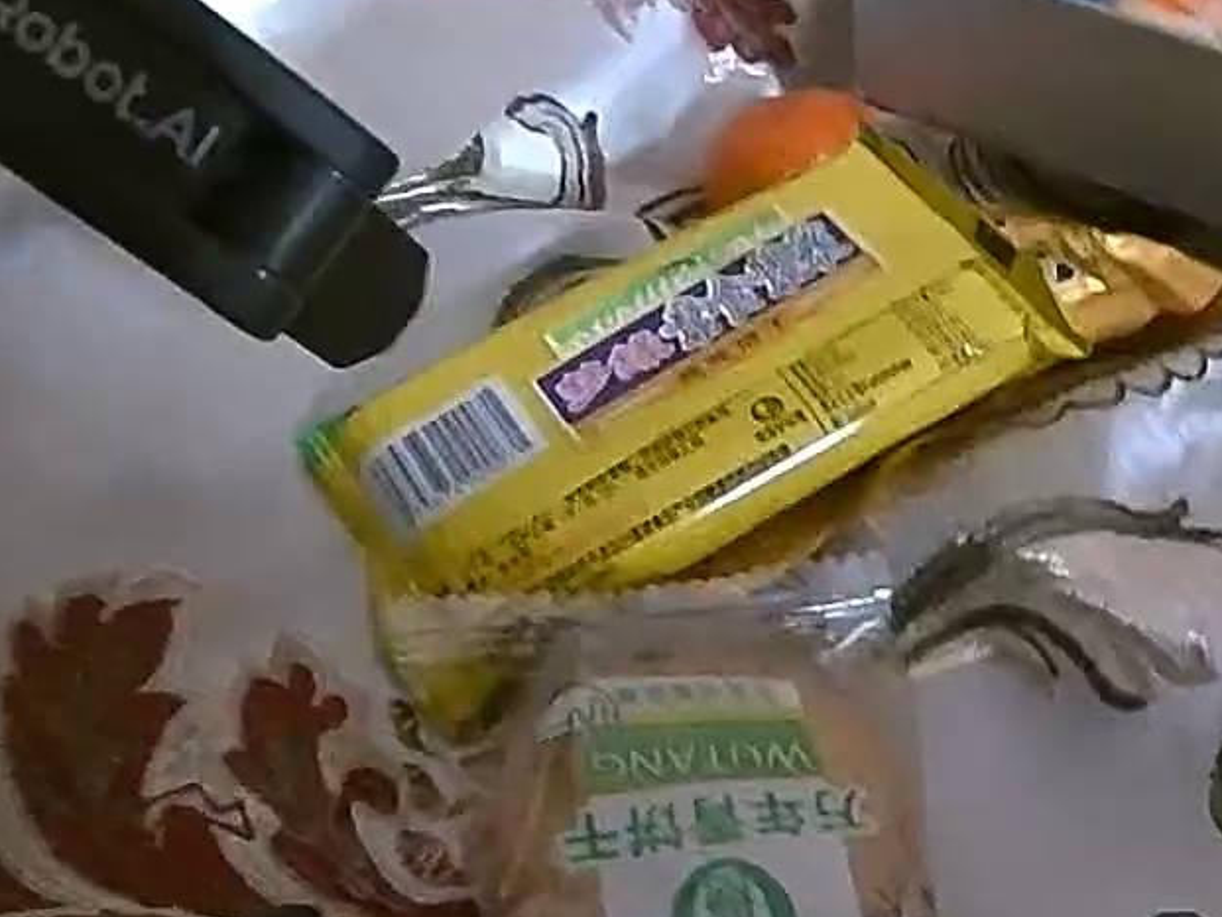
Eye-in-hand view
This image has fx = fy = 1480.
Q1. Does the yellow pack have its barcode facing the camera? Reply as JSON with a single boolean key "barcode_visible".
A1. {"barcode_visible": true}

Q2. How far does the yellow pack seen at (x=705, y=368) extend at its longest?
A2. About 10.7 cm.

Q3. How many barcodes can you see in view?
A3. Just one

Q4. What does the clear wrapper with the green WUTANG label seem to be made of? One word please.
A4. Plastic

Q5. Does the yellow pack seen at (x=705, y=368) or the biscuit seen at (x=725, y=860) sit farther from the camera?
A5. The yellow pack.

